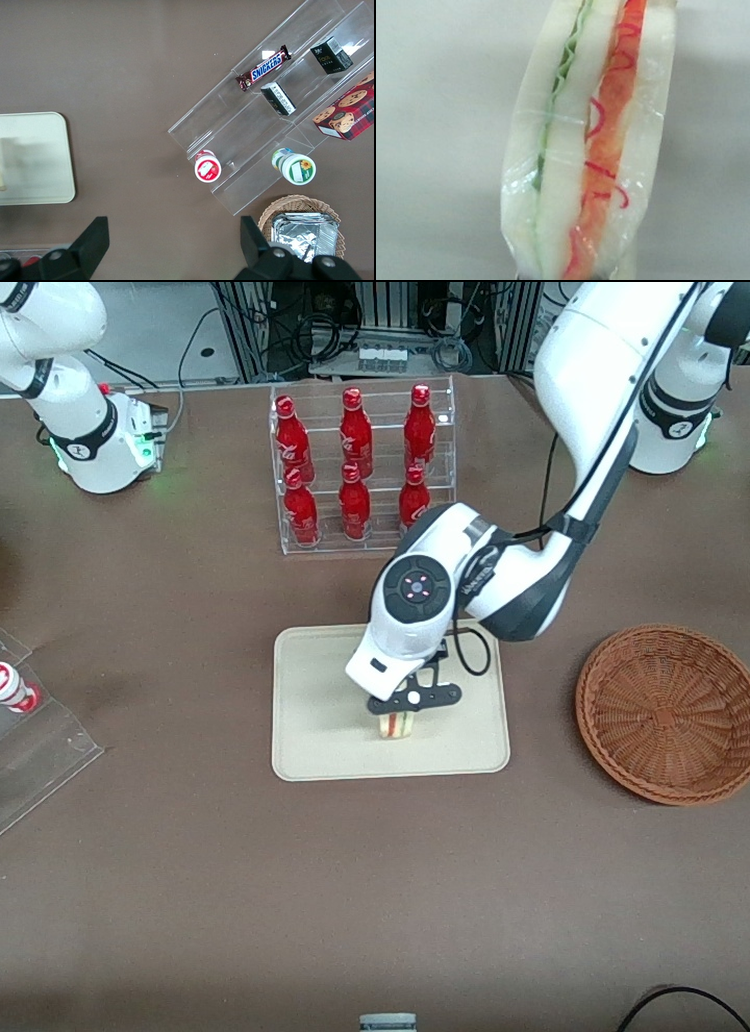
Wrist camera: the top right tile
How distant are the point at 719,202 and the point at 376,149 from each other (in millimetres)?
194

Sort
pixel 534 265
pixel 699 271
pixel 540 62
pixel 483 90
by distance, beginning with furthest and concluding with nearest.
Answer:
pixel 699 271 > pixel 483 90 > pixel 540 62 > pixel 534 265

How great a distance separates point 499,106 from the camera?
24.3 centimetres

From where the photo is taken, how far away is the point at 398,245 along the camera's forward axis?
27.6 cm

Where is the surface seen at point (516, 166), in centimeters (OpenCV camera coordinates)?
(-1.3, 0.8, 13.2)

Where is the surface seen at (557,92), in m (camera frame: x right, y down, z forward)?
(-0.001, -0.015, 0.138)

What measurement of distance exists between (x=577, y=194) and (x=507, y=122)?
0.417ft

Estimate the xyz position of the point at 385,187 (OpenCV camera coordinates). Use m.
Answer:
(-0.099, 0.026, 0.264)

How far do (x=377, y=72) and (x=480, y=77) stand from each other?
5.3 centimetres

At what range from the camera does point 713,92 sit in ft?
0.77

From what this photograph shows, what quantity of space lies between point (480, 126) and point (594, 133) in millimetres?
128

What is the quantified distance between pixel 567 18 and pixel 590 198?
0.07 m

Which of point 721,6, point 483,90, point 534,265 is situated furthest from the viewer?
point 483,90

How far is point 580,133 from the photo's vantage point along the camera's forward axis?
13.2 centimetres

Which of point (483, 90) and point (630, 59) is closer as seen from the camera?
point (630, 59)

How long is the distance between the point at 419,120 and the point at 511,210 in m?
0.14

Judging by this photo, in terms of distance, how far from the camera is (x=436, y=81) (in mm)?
241

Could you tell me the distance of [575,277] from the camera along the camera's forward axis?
0.12 metres

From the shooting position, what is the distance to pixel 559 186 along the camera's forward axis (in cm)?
12.7

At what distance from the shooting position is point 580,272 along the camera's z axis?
4.80 inches

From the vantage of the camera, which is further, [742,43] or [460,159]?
[460,159]

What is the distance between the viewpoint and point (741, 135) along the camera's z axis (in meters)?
0.24

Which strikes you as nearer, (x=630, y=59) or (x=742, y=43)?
(x=630, y=59)
